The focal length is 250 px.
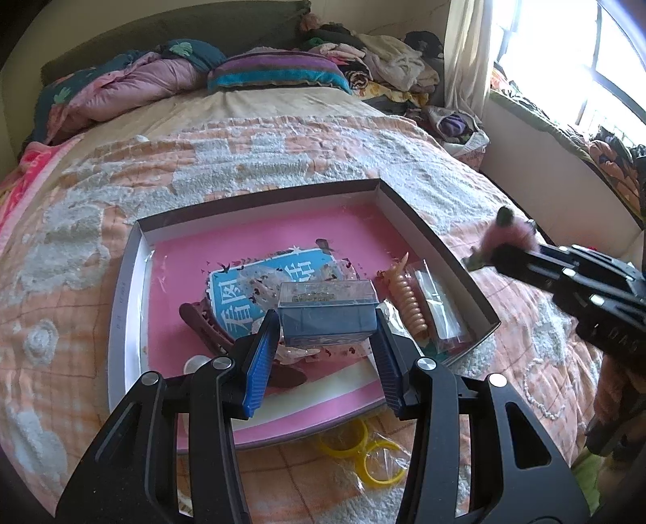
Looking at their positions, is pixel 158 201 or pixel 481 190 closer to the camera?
pixel 158 201

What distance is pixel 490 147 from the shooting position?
1.286 m

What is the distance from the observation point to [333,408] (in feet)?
0.500

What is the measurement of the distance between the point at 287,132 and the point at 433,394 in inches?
21.06

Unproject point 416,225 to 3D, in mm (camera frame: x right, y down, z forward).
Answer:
(103, -34, 260)

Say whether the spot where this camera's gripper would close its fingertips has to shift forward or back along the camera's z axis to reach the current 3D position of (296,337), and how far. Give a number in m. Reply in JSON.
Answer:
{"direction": "back", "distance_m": 0.032}

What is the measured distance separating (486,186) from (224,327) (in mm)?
532

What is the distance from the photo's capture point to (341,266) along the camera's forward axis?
0.212 m

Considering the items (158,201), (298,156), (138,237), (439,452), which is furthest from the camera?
(298,156)

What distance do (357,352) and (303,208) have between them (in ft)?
0.590

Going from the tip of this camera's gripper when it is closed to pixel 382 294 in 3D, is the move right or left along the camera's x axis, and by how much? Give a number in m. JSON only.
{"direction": "right", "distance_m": 0.054}

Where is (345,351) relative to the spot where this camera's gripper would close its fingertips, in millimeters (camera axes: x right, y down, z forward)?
(16, 31, 31)

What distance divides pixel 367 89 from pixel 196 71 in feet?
3.244

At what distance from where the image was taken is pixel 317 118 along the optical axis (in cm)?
53.3

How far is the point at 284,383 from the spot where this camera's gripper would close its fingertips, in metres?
0.062

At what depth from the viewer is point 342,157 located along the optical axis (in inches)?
16.41

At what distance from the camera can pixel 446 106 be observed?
51.65 inches

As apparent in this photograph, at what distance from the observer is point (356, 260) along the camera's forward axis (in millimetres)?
249

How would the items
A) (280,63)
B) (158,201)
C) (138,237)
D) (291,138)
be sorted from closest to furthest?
1. (138,237)
2. (158,201)
3. (291,138)
4. (280,63)

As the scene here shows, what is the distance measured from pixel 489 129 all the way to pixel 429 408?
185.5 cm

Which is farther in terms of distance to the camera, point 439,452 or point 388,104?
point 388,104

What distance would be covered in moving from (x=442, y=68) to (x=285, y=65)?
1192mm

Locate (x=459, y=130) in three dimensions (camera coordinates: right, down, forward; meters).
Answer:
(0.786, -0.725, 1.139)

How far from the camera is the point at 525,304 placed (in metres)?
0.232

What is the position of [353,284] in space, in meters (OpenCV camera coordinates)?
(0.015, 0.013, 0.115)

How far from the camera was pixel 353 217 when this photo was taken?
0.296 metres

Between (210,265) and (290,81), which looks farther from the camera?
(290,81)
